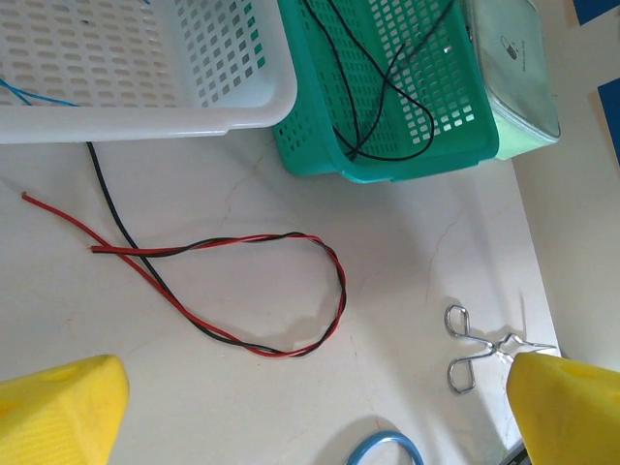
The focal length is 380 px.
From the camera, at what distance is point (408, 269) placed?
45.2 cm

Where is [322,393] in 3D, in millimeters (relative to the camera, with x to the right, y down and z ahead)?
(11, 149, 350)

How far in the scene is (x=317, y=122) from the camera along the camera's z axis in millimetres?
279

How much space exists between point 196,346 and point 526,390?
0.253m

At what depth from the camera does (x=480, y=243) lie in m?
0.553

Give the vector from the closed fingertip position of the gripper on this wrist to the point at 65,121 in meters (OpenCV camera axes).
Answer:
(-0.117, -0.087, 0.083)

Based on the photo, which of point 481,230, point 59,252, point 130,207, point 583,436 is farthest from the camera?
point 481,230

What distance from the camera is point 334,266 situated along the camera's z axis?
0.388m

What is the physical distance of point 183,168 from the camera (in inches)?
12.43

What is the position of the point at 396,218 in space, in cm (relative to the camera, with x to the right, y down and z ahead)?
(10.3, -1.6, 45.7)

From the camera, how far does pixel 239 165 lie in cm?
34.7

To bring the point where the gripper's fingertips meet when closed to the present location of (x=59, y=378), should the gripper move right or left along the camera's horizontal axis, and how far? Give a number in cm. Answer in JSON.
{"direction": "left", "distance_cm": 5.5}

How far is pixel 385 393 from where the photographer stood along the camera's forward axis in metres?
0.393

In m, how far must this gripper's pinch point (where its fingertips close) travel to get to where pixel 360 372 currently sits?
0.309

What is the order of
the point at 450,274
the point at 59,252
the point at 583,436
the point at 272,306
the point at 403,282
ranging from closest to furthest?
1. the point at 583,436
2. the point at 59,252
3. the point at 272,306
4. the point at 403,282
5. the point at 450,274

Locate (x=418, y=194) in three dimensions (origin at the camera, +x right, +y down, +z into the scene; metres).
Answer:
(0.138, -0.049, 0.490)

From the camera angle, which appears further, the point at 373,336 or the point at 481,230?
the point at 481,230

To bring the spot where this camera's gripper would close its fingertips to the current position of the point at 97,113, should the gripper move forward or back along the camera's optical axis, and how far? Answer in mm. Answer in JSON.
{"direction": "forward", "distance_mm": 93}

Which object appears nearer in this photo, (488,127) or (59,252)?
(59,252)

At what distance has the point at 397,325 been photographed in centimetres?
42.3

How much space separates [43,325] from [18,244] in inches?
2.14

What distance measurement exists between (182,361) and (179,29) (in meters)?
0.271

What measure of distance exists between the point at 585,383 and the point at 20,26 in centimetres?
36.0

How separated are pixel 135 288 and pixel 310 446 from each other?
0.664 feet

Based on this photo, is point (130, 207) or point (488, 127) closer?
point (130, 207)

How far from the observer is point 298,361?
0.342 meters

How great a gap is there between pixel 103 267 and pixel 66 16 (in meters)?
0.188
